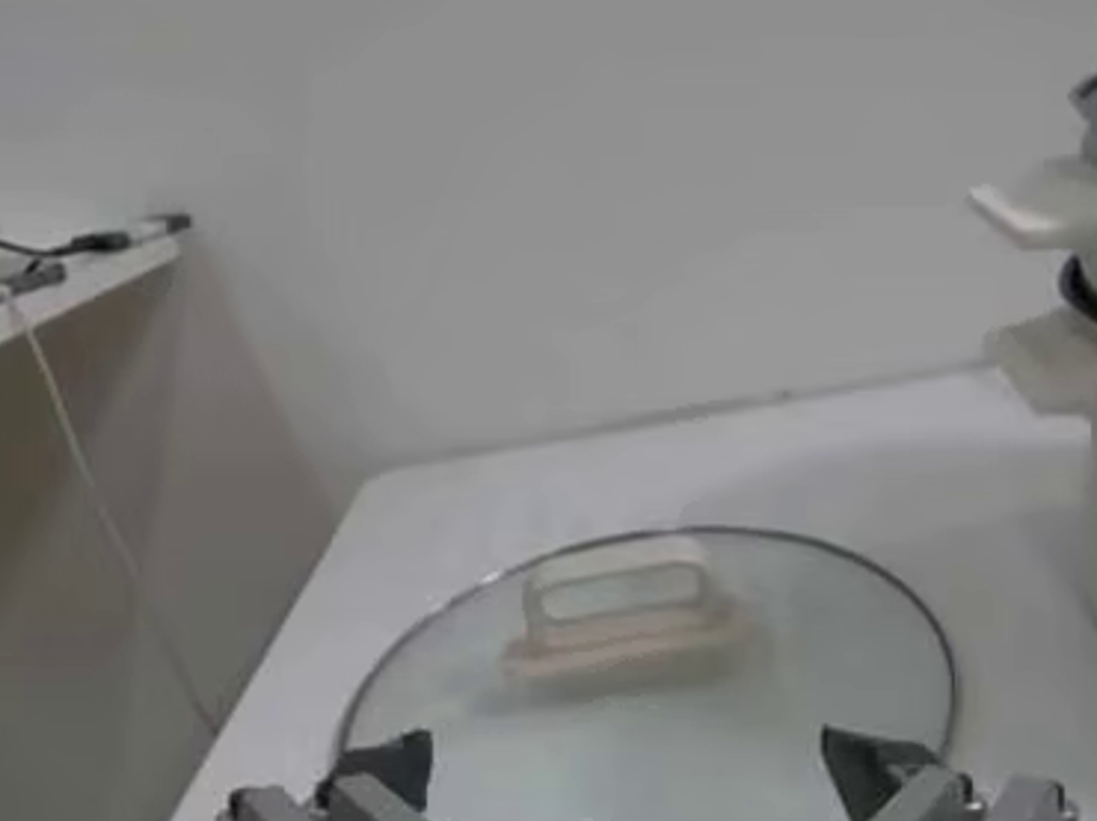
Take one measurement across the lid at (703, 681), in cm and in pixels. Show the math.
Physical size ≈ 28.5 cm
Endpoints: (362, 686), (952, 678)
Apparent size = √((952 − 362)² + (686 − 678)²) = 590 px
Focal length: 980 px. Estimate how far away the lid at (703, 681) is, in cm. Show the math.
Distance from the camera = focal length × physical size / apparent size = 980 × 28.5 / 590 = 47.3 cm
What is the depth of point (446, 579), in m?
0.59
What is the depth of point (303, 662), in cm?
53.9
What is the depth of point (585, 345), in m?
0.74
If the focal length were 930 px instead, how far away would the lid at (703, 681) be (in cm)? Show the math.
Distance from the camera = focal length × physical size / apparent size = 930 × 28.5 / 590 = 44.9 cm
